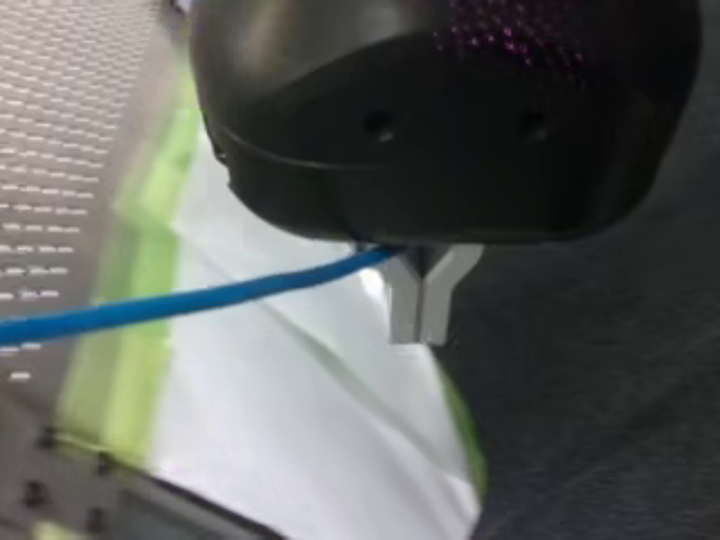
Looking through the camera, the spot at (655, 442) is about 51.8 centimeters away.
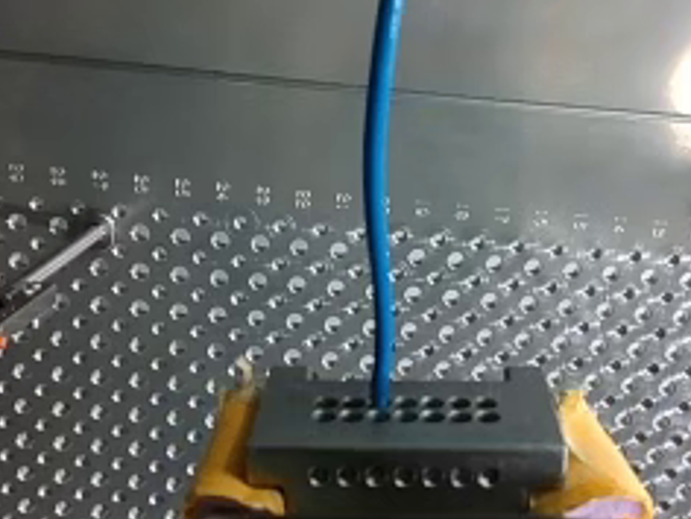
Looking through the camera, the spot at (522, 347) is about 45.7 centimeters away.
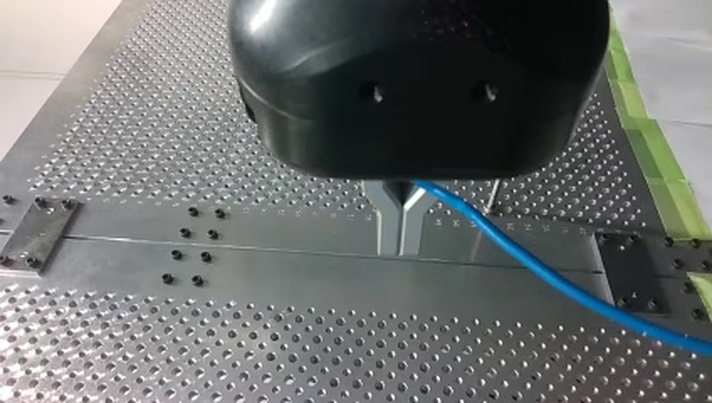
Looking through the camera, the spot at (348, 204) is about 59.1 centimeters away.
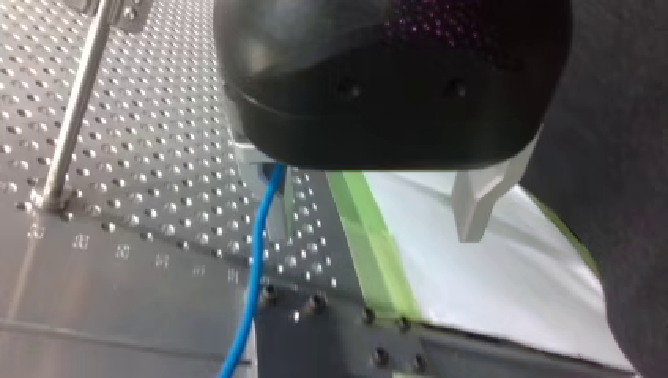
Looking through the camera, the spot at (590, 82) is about 71.9 centimeters away.
